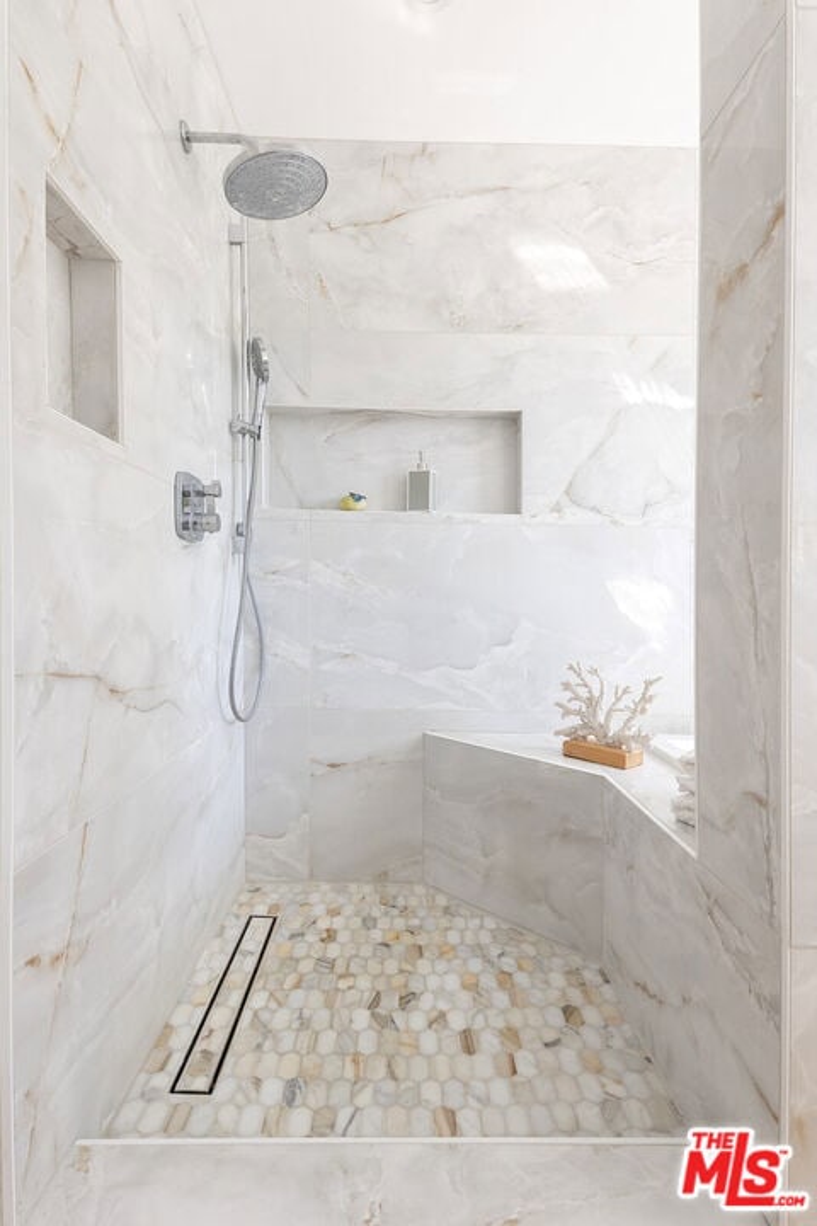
Q1. depth from camera for the handheld shower wand
Use cm. Roughly is fine.
A1. ~219 centimeters

Q2. What's the distance from my viewpoint to point (411,511), in cm? Roughly is fine.
A2. ~230 centimeters

Q3. Which of these two is further from the camera: point (395,62), point (811,475)?
A3. point (395,62)

Q4. So how far is point (395,62) from the handheld shower wand near (245,535), in cm? Roughly is fine.
A4. ~133 centimeters

Q5. Find the distance between point (804,116) and the camera. Use cm. Roughly is fine.
A5. ~107 centimeters

